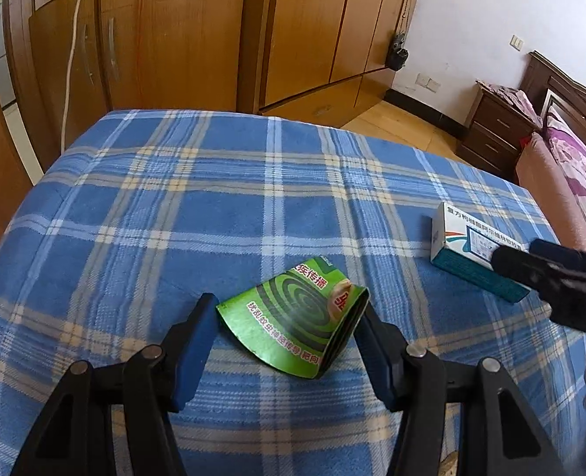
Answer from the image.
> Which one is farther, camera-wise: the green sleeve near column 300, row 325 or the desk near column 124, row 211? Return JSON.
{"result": "desk"}
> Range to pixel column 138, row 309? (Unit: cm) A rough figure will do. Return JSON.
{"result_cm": 11}
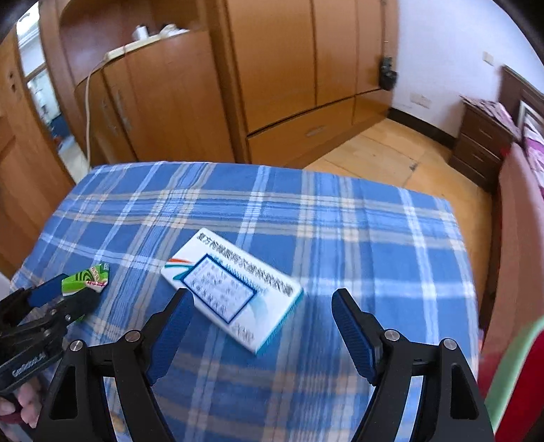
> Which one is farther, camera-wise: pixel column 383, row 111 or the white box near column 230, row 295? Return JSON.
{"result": "pixel column 383, row 111"}
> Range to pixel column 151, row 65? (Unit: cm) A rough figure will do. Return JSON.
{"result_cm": 43}
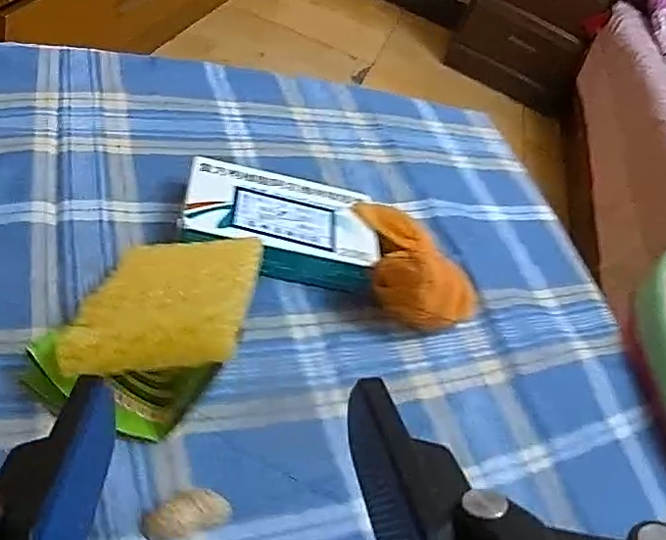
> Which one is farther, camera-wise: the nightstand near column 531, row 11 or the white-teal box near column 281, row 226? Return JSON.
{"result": "nightstand"}
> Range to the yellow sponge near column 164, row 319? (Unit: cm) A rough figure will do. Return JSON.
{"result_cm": 18}
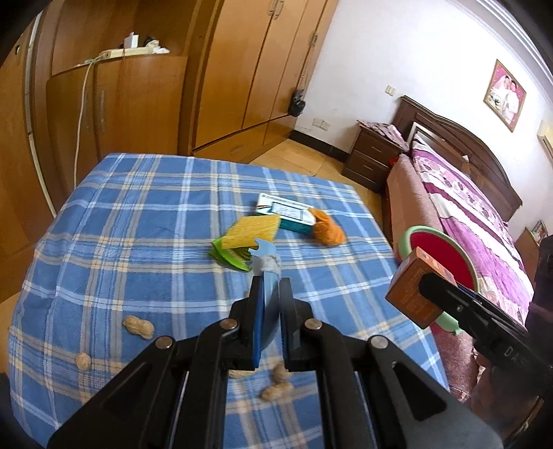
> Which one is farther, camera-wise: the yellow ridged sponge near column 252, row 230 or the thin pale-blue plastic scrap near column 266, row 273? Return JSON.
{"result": "yellow ridged sponge"}
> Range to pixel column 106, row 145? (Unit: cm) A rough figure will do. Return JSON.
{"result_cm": 53}
